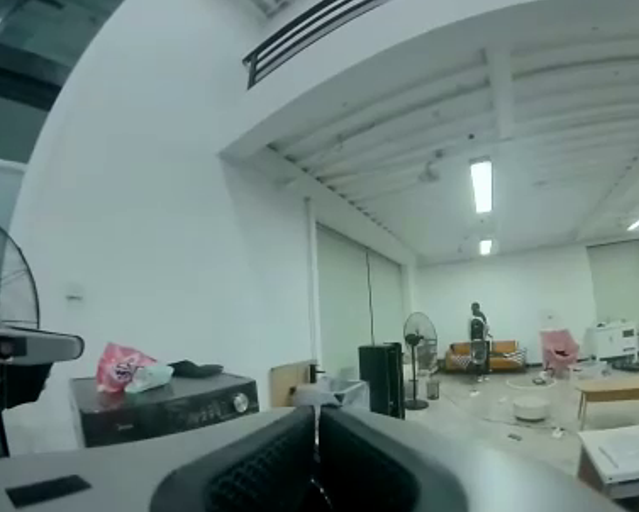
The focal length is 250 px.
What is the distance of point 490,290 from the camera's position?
5.35 m

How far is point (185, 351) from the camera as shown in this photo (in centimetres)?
143.7

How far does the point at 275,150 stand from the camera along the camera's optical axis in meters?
2.35

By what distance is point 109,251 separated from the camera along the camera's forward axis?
1.18m

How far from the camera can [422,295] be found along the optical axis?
6166 millimetres

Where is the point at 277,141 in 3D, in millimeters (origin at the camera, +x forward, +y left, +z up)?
(2244, 384, 1049)

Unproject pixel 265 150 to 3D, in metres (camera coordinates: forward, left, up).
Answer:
(2.251, 0.492, 0.973)

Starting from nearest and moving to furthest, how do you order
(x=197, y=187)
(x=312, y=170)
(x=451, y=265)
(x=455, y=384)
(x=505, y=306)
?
(x=197, y=187)
(x=312, y=170)
(x=455, y=384)
(x=505, y=306)
(x=451, y=265)

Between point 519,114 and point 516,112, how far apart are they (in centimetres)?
4.5

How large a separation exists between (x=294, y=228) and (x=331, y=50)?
1603mm

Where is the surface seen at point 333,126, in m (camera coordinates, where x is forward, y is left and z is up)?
(2.069, -0.114, 1.102)

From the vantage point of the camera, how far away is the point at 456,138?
2.15 m

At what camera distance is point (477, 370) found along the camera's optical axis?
455.4 cm

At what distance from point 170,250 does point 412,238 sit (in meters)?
4.43

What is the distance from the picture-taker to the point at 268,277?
7.115 ft

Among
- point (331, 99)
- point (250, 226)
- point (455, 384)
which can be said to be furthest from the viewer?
point (455, 384)

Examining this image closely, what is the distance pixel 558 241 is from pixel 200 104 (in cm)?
704.4

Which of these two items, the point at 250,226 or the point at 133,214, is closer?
the point at 133,214

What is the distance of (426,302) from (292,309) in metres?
4.79

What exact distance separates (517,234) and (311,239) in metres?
4.57

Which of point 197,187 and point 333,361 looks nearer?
point 197,187

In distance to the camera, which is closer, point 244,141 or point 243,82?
point 244,141

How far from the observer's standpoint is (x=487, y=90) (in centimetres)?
157.5
